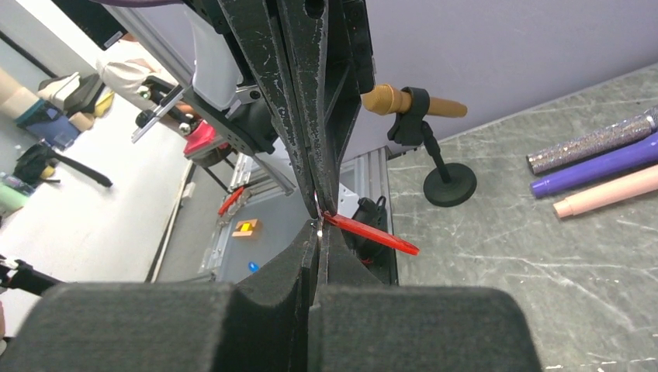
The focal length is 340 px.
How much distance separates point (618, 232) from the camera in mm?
512

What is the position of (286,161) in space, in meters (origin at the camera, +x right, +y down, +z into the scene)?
(-0.076, -0.036, 0.529)

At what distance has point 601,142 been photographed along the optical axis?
0.580 m

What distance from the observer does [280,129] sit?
0.141m

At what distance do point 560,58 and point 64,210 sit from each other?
271.1 cm

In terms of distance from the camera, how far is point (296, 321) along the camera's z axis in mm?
52

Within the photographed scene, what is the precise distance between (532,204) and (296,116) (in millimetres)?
605

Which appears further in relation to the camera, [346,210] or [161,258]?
[161,258]

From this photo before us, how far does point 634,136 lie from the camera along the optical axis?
1.846 ft

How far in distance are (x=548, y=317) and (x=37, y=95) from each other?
10.635 feet

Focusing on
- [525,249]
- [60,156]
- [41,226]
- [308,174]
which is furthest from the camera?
[60,156]

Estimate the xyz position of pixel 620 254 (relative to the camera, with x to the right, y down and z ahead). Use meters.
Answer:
(0.424, 0.104, 0.495)

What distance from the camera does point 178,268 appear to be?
2363 millimetres

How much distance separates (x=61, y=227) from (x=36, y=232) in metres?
0.135

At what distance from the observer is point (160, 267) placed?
2.513 meters

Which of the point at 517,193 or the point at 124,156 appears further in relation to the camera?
the point at 124,156

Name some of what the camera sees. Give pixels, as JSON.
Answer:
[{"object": "red tag", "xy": [372, 234]}]

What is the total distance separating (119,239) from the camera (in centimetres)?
239.8
